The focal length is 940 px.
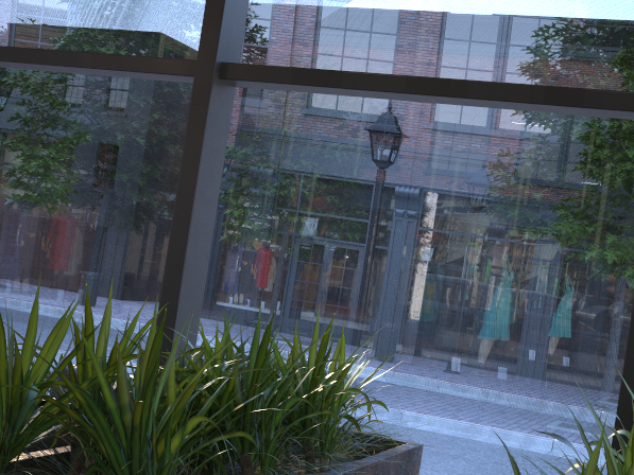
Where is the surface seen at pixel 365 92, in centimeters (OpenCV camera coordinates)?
(21, -63, 409)

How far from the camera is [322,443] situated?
3122 mm

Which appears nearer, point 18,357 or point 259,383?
point 18,357

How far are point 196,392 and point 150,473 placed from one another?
1.44ft

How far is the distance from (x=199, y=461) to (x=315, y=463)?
388 mm

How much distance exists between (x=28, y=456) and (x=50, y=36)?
306 centimetres

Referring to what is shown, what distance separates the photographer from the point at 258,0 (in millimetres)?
4483

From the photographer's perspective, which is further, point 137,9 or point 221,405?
point 137,9

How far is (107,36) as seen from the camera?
483cm

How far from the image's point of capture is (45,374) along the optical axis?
252 centimetres

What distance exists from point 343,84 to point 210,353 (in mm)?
1693

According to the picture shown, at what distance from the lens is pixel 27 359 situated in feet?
8.24

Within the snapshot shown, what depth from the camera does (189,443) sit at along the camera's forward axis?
2.55 metres

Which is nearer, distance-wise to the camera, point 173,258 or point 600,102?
point 600,102

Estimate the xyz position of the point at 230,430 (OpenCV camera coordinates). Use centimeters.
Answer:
(-24, 54, 265)

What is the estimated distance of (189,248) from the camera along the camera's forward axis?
4.31 m

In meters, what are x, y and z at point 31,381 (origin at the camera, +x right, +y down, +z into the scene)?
(-0.72, 0.37, 2.44)

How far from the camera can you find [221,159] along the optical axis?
4460 millimetres

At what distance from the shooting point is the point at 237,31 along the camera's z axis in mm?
4446

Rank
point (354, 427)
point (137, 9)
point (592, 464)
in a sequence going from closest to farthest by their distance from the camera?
point (592, 464) → point (354, 427) → point (137, 9)

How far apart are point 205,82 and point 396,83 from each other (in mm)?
903

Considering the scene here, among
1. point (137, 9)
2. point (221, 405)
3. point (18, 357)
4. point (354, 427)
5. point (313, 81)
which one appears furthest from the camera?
point (137, 9)

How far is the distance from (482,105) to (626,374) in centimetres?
127
